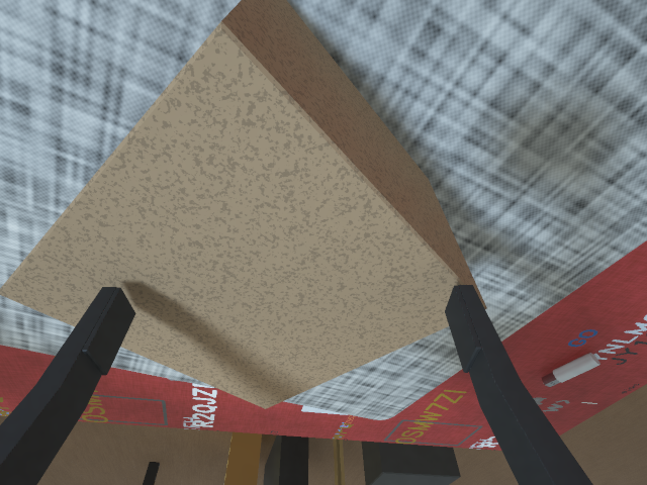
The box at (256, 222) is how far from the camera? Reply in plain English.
Approximately 93 mm.

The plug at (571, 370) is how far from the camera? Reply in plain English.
Approximately 303 mm.

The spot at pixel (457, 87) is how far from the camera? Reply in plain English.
Approximately 152 mm.

